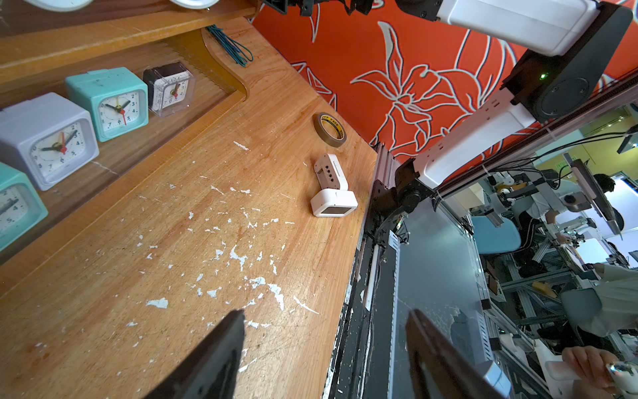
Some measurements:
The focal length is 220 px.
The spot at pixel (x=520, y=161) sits 709 millimetres from the camera.
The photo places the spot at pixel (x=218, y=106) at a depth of 385 millimetres.
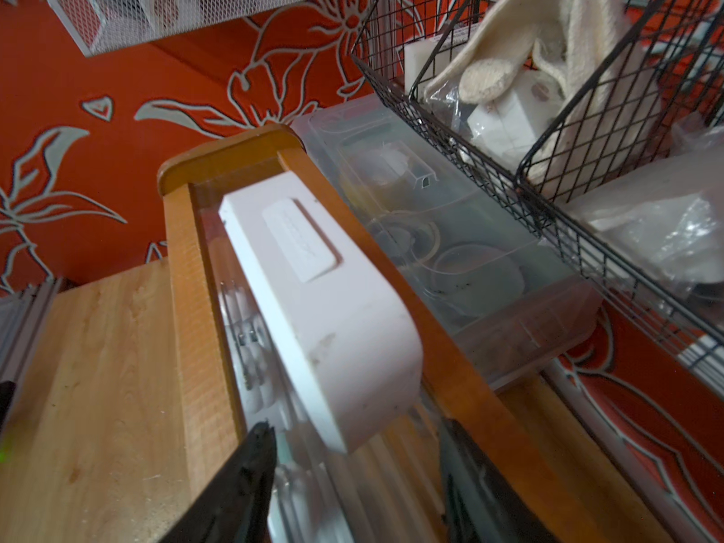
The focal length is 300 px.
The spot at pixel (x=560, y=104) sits 174 millimetres from the camera.
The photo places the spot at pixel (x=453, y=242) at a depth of 324 millimetres.
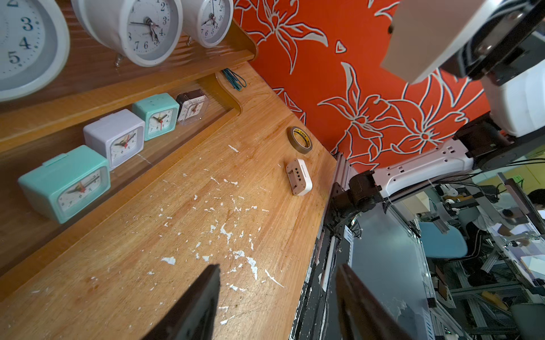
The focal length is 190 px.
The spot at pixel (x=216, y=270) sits 85 millimetres from the camera.
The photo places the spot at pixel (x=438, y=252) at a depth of 1407 millimetres.
